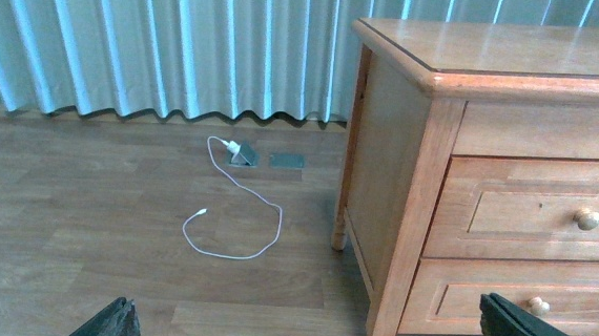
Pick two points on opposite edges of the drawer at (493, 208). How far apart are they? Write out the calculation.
Actual size ≈ 18.3 cm
Edge pixels: (437, 207), (580, 210)
Size in pixels = √((580 − 437)² + (210 − 207)²) = 143 px
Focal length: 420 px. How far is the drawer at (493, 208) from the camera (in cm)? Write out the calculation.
Distance = focal length × actual size / size in pixels = 420 × 18.3 / 143 = 53.7 cm
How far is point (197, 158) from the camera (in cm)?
146.6
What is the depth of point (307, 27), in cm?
155.0
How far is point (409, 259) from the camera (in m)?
0.56
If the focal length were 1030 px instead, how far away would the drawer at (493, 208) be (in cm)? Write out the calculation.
Distance = focal length × actual size / size in pixels = 1030 × 18.3 / 143 = 131.8 cm
